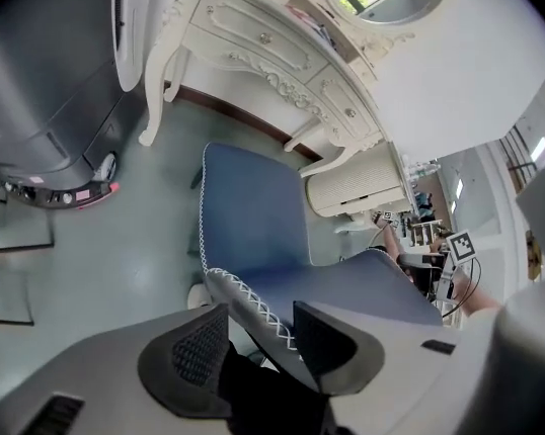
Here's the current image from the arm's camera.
Input: Point <306, 354> closer than 2 inches to the lens?
A. No
B. Yes
Output: A. No
Input: 40 inches — is point <248, 214> closer than that to the camera?
A. No
B. Yes
Output: B. Yes
Input: what is distance of point <173, 310> to the camera
A. 21.6 inches
B. 40.5 inches
Output: A. 21.6 inches
Input: Which is nearer to the camera, would you say: point <301, 106> or point <365, 179>?
A. point <301, 106>
B. point <365, 179>
Output: A. point <301, 106>
Input: Where along the depth axis is point <157, 179>, counting from the camera?
A. 2.5 inches
B. 5.3 inches
C. 11.5 inches
D. 25.0 inches
Output: D. 25.0 inches
